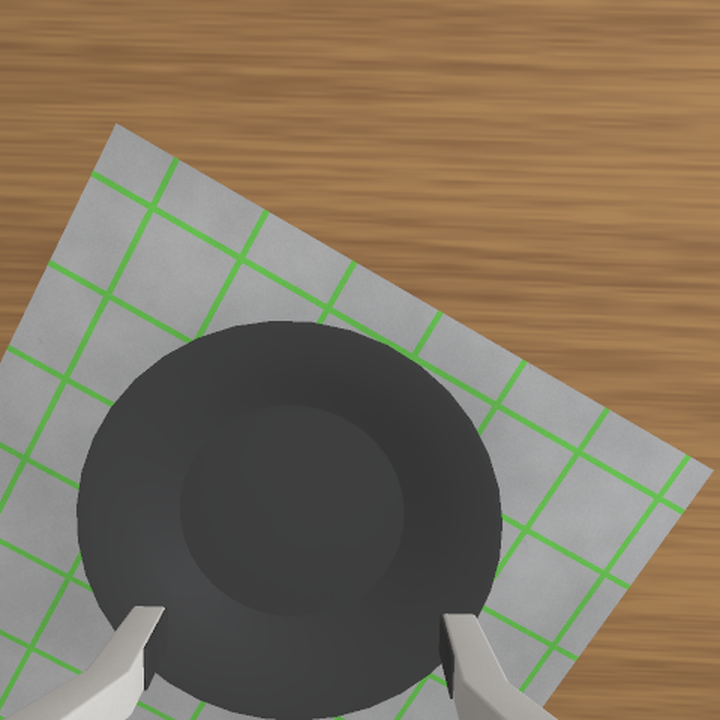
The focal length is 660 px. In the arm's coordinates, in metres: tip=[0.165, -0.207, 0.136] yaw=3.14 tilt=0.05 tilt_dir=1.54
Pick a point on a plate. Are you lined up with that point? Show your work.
Plate: pixel (290, 518)
Spot straight below the gripper: (317, 506)
Error right in the picture ≈ -0.011 m
Error up in the picture ≈ -0.005 m
Picture right, in the arm's axes = (cos(yaw), sin(yaw)) = (cos(3.14), sin(3.14)) = (-1.000, 0.002)
Picture up, in the arm's axes = (-sin(yaw), cos(yaw)) = (-0.002, -1.000)
Move = error right × picture right + error up × picture up = -0.011 × (-1.000, 0.002) + (-0.005) × (-0.002, -1.000) = (0.011, 0.005) m
Target = tip + move = (0.165, -0.207) + (0.011, 0.005) = (0.176, -0.202) m
Distance to move = √(0.011² + 0.005²) = 0.012 m
Lined up (within 0.02 m)? 0.012 < 0.02, so yes
